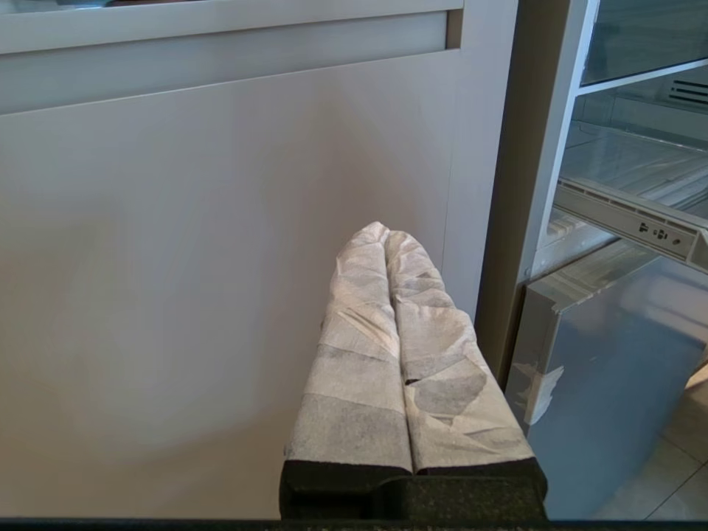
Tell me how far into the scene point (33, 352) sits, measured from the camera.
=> about 35.3 cm
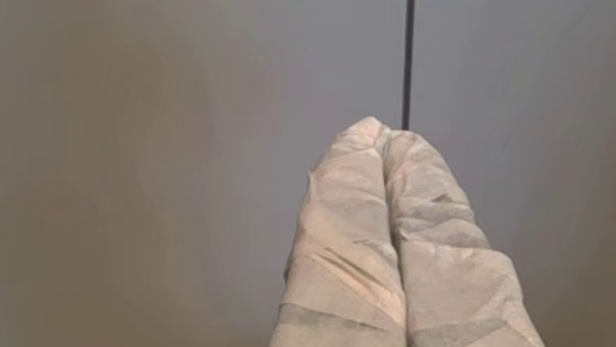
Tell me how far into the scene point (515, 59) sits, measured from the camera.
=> about 46.1 cm
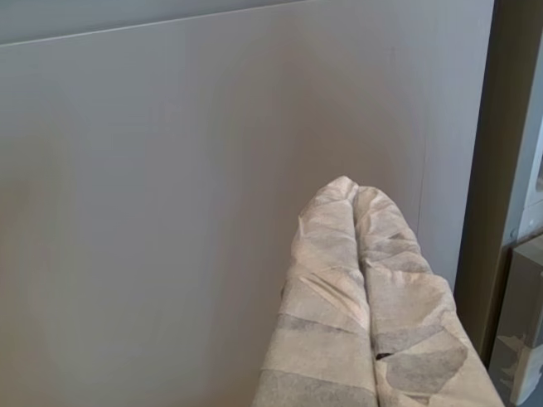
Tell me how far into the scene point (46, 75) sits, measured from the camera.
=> about 32.8 cm
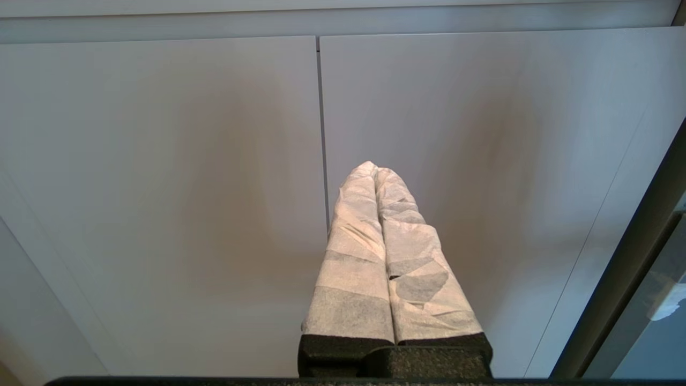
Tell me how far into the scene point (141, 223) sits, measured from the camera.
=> about 61.9 cm
